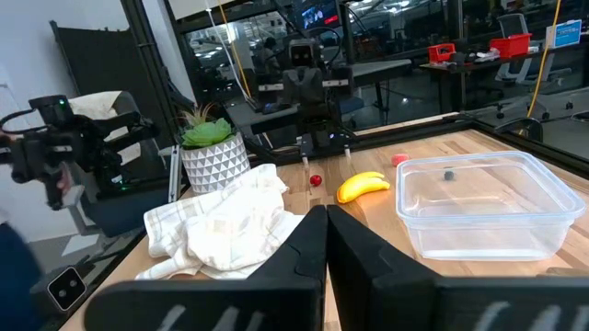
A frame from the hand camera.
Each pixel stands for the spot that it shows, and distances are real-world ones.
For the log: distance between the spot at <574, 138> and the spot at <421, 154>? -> ~270.5 centimetres
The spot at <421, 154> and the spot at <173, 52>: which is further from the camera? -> The more distant is the spot at <173, 52>.
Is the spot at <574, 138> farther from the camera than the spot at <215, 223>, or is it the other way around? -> The spot at <574, 138> is farther.
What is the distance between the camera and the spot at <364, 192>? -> That's 52.4 centimetres.
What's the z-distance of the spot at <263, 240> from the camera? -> Somewhere near 41.7 centimetres.
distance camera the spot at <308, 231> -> Its depth is about 8.2 centimetres.
